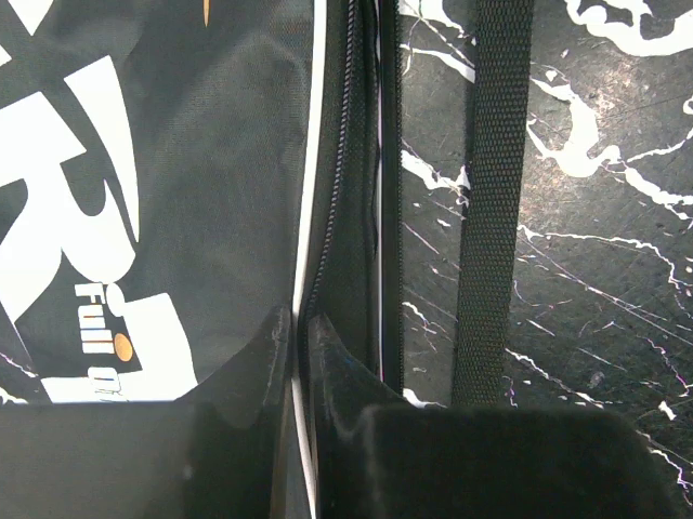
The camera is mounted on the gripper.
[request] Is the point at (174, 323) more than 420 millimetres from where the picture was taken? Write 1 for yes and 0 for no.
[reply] 0
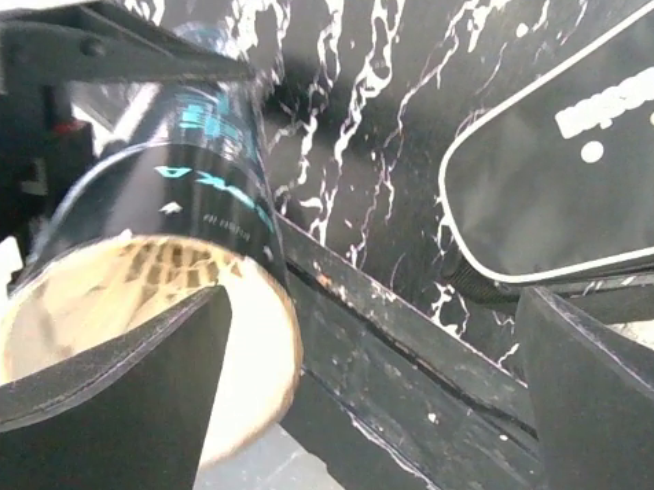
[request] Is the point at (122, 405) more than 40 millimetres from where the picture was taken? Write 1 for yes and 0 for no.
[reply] 1
